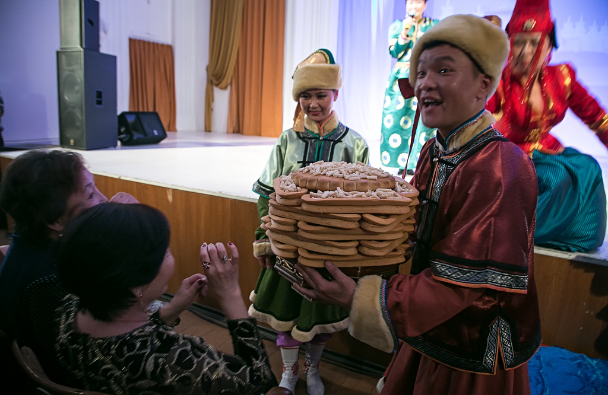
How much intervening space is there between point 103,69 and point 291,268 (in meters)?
4.92

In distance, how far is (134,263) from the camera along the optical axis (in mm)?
800

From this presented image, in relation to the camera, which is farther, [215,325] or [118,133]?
[118,133]

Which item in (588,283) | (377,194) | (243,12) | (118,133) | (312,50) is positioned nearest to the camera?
(377,194)

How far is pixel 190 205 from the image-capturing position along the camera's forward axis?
2.47m

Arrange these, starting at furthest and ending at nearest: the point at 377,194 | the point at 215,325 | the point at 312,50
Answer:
the point at 312,50 → the point at 215,325 → the point at 377,194

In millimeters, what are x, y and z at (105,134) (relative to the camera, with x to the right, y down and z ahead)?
(-2413, -763, 4910)

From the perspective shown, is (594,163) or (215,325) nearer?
(594,163)

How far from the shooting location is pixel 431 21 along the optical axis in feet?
10.9

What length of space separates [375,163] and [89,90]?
3342 millimetres

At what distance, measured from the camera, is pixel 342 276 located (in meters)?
0.79

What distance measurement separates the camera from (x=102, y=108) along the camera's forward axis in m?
4.87

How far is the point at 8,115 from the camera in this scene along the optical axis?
580 centimetres

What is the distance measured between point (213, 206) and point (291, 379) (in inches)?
42.0

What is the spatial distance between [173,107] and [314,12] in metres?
3.75

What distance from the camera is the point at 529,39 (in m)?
1.55

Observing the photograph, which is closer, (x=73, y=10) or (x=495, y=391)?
(x=495, y=391)

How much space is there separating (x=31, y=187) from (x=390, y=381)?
3.62 ft

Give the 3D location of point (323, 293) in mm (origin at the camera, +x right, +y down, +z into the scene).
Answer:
(40, 194, 809)

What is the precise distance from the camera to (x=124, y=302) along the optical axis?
803mm

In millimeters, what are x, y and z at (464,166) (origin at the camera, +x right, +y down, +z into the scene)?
(326, -63, 818)

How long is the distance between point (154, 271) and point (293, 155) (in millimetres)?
995

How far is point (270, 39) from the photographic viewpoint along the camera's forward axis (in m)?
7.46
